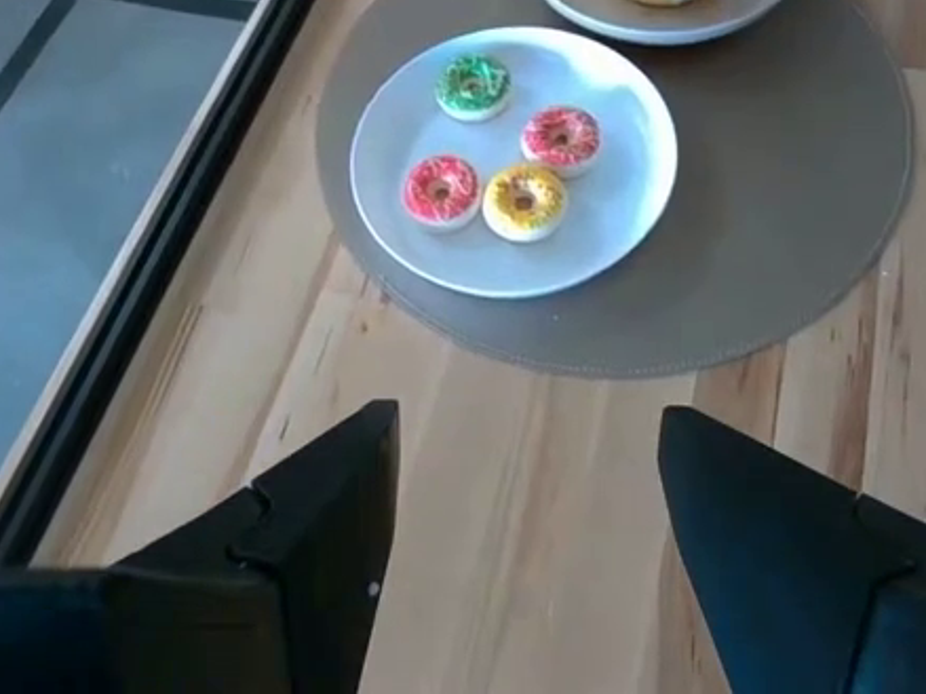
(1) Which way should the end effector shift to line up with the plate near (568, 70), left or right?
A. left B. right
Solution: B
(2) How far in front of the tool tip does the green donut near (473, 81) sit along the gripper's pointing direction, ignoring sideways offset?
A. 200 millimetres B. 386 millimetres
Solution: B
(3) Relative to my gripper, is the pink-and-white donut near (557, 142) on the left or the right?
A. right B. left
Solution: A
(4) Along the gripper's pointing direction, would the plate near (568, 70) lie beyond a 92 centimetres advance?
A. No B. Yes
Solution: A
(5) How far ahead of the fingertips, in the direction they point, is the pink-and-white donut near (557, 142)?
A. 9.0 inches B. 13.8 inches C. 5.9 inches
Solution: B
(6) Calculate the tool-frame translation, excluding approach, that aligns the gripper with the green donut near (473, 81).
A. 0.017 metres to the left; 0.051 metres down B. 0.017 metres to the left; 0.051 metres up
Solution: B
